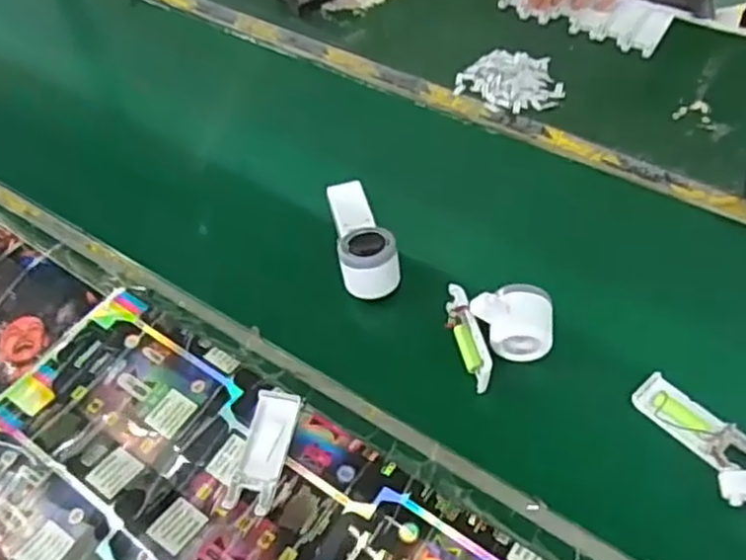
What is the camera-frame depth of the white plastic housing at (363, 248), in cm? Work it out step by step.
Edge pixels: (353, 180), (376, 300)
Actual size across the view ≈ 13.1 cm
Size in pixels = √((376 − 353)² + (300 − 180)²) = 122 px
Focal length ≈ 720 px
Depth = focal length × actual size / size in pixels = 720 × 13.1 / 122 = 77.3 cm
